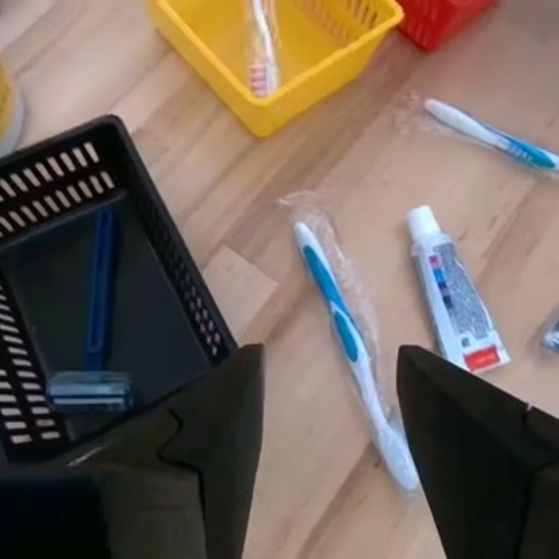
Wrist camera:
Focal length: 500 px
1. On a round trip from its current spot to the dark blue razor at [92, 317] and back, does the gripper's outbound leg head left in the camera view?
yes
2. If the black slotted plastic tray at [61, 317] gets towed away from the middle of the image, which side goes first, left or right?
left
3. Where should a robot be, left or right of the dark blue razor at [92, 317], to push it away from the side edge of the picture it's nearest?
left
